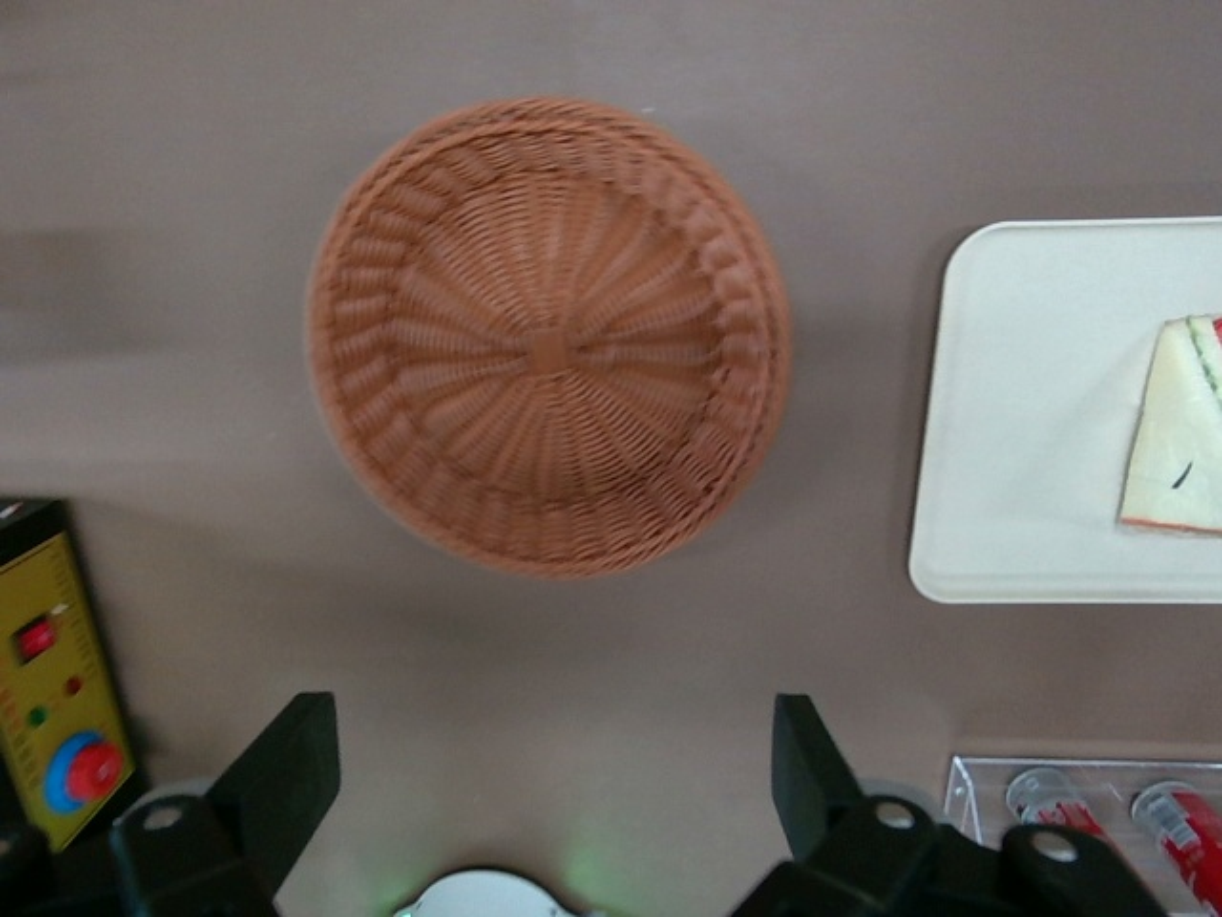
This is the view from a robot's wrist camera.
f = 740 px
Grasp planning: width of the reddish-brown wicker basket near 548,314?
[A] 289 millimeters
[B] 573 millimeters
A
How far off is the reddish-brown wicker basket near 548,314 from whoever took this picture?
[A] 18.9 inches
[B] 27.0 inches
A
